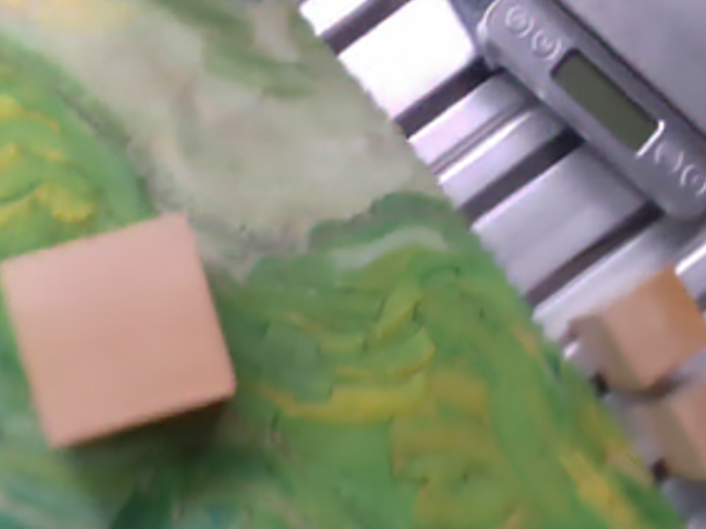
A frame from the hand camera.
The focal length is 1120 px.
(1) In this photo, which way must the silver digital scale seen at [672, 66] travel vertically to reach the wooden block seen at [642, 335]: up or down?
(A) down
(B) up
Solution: (A) down
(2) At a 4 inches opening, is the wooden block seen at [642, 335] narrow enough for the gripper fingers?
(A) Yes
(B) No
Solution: (A) Yes
